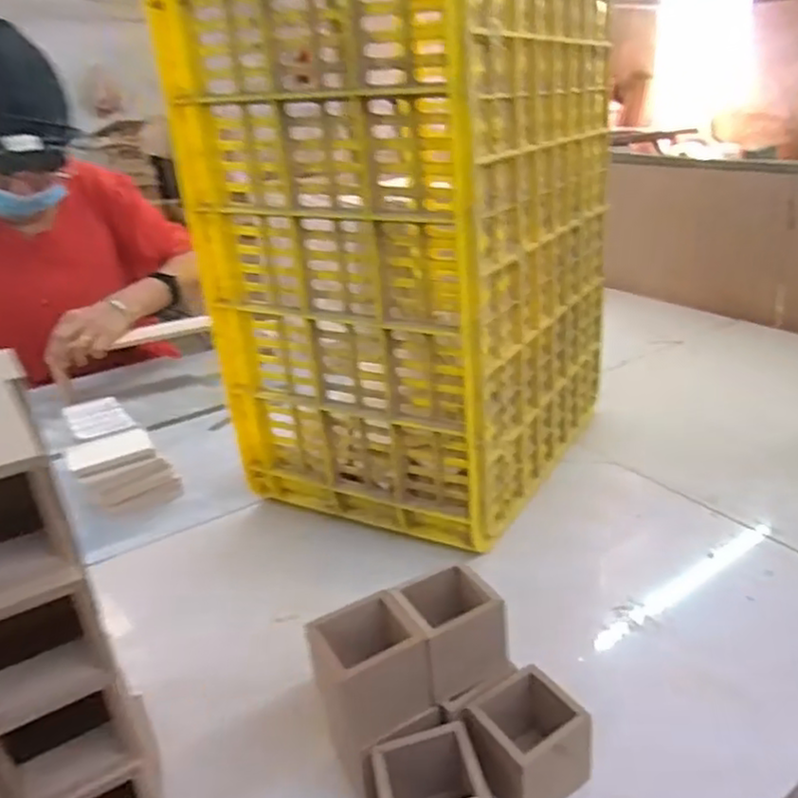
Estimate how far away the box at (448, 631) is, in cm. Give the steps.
Opposite edges: (436, 571), (481, 684)
Real size: about 8.8 cm
Apparent size = sqrt((481 - 436)^2 + (684 - 571)^2) = 122 px
Focal length: about 680 px
Distance from the camera = focal length * real size / apparent size = 680 * 8.8 / 122 = 49.0 cm
